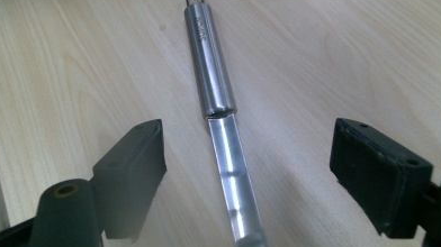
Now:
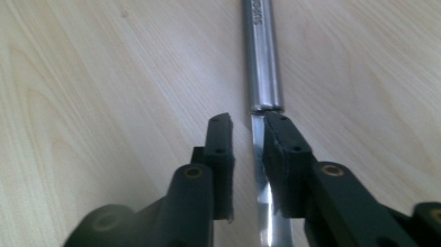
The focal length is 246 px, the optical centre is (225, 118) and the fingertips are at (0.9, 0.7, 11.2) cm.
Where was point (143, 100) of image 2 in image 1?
[179, 102]
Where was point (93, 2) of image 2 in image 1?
[135, 17]
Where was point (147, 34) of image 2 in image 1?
[182, 44]
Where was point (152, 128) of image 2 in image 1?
[187, 126]
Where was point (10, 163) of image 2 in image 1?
[63, 154]
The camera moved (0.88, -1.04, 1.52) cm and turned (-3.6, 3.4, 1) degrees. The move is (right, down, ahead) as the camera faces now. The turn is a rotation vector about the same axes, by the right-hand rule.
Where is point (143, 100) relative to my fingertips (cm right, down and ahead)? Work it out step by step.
Match in image 1: (179, 102)
Lens distortion: small
With the camera's turn undone = (179, 102) rotated by (3.6, -3.4, -1) degrees = (163, 87)
Shift in x = 163 − 143 = 20 px
Pixels from centre = 163 − 225 = -62 px
Depth = (focal length × move right − pixels from centre × move ahead) / shift = (246 × 0.88 − (-62) × 1.52) / 20 = (216.48 − (-94.24)) / 20 = 310.72 / 20 = 15.5 cm
Right of the camera = (x − centre x) × depth / focal length = (143 − 225) × 15.5 / 246 = -5.2 cm
Down from the camera = (y − centre y) × depth / focal length = (100 − 118) × 15.5 / 246 = -1.1 cm
Offset = (right, down, depth) − fingertips = (-5.2, -1.1, 15.5) − (0.9, 0.7, 11.2) = (-6.1, -1.8, 4.3) cm
Between the fingers? no
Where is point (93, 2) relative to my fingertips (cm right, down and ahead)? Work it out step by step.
Match in image 1: (135, 17)
Lens distortion: small
With the camera's turn undone = (135, 17) rotated by (3.6, -3.4, -1) degrees = (113, -3)
Shift in x = 113 − 93 = 20 px
Pixels from centre = 113 − 225 = -112 px
Depth = (focal length × move right − pixels from centre × move ahead) / shift = (246 × 0.88 − (-112) × 1.52) / 20 = (216.48 − (-170.24)) / 20 = 386.72 / 20 = 19.3 cm
Right of the camera ≈ -10.5 cm
Down from the camera ≈ -9.2 cm
Offset = (right, down, depth) − fingertips = (-10.5, -9.2, 19.3) − (0.9, 0.7, 11.2) = (-11.4, -9.9, 8.1) cm
Between the fingers? no
